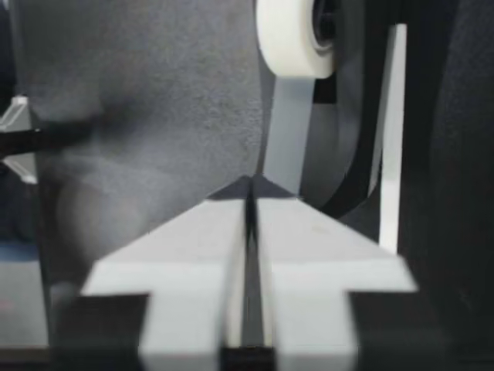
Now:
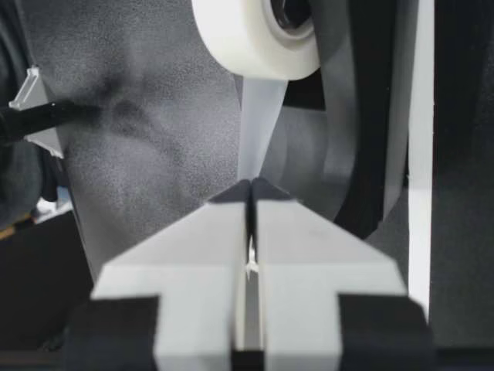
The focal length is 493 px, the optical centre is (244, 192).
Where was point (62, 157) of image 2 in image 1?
[35, 182]
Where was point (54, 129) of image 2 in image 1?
[33, 154]
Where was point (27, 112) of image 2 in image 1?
[11, 134]
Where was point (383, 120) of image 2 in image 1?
[374, 115]
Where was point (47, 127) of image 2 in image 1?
[27, 151]
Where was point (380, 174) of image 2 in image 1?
[370, 157]
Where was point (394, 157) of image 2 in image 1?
[376, 149]
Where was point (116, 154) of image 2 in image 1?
[101, 174]
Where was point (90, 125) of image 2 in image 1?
[76, 149]
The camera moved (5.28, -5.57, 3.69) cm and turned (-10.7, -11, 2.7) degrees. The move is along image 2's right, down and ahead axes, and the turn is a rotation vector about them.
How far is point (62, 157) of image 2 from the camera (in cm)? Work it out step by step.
Same point in image 1: (35, 182)
Lens distortion: small
Corrected for the turn = (35, 182) rotated by (10.7, 11, -2.7) degrees = (134, 99)
Disparity in x = 134 - 62 = 72 px
Pixels from centre = 134 - 244 = -110 px
Depth = (focal length * move right - pixels from centre * move ahead) / disparity = (493 * 5.28 - (-110) * 3.69) / 72 = (2603.04 - (-405.9)) / 72 = 3008.94 / 72 = 41.8 cm
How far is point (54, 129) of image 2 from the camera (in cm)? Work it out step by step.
Same point in image 1: (33, 154)
Lens distortion: small
Corrected for the turn = (33, 154) rotated by (10.7, 11, -2.7) degrees = (130, 72)
Disparity in x = 130 - 54 = 76 px
Pixels from centre = 130 - 244 = -114 px
Depth = (focal length * move right - pixels from centre * move ahead) / disparity = (493 * 5.28 - (-114) * 3.69) / 76 = (2603.04 - (-420.66)) / 76 = 3023.7 / 76 = 39.8 cm
